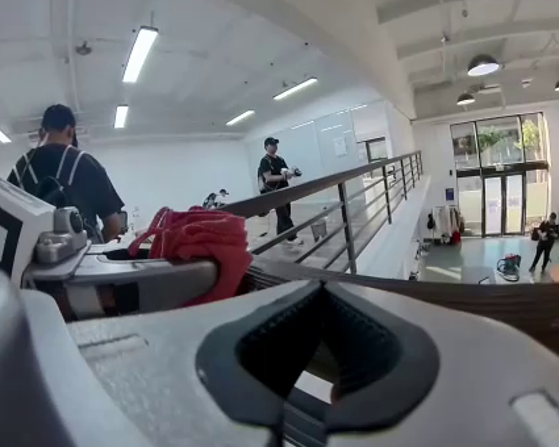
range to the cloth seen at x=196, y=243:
155 millimeters
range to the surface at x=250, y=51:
3134 millimeters
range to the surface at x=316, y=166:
5060 millimeters
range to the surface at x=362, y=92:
3685 millimeters
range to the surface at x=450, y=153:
4706 millimeters
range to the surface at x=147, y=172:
5211 millimeters
